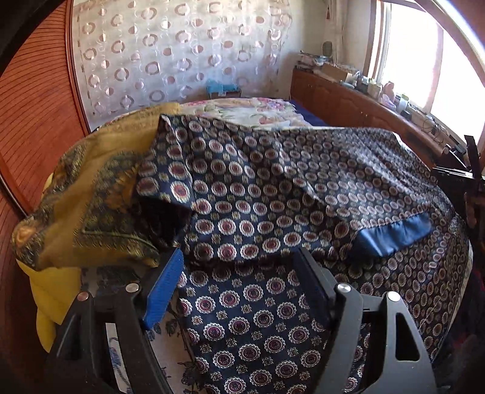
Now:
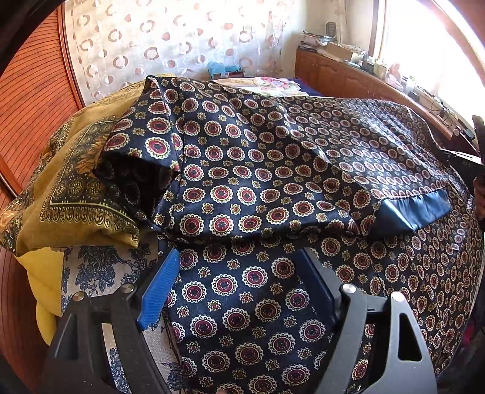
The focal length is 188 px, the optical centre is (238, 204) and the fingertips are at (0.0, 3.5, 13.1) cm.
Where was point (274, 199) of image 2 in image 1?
[269, 231]
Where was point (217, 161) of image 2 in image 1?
[222, 197]
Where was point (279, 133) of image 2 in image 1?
[274, 171]
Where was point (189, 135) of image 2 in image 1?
[198, 172]
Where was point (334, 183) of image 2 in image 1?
[318, 216]
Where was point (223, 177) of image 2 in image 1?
[228, 211]
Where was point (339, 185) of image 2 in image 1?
[323, 218]
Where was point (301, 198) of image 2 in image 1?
[291, 230]
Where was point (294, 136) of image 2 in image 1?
[287, 174]
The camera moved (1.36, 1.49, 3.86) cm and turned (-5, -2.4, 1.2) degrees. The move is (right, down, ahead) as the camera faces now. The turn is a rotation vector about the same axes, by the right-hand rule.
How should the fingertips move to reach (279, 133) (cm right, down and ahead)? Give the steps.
Match in image 1: (274, 171)
Lens distortion: too large to triangulate
Depth by eye ≈ 17.8 cm
Right of the camera ≈ 4.2 cm
Down from the camera ≈ -7.1 cm
Offset = (right, down, depth) − fingertips = (4.2, -7.1, 17.8) − (0.0, 3.5, 13.1) = (4.2, -10.6, 4.7) cm
Between the fingers? no
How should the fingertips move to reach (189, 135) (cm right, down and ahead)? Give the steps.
Match in image 1: (198, 172)
Lens distortion: too large to triangulate
Depth by eye ≈ 15.8 cm
Right of the camera ≈ -4.4 cm
Down from the camera ≈ -6.2 cm
Offset = (right, down, depth) − fingertips = (-4.4, -6.2, 15.8) − (0.0, 3.5, 13.1) = (-4.4, -9.7, 2.7) cm
Between the fingers? no
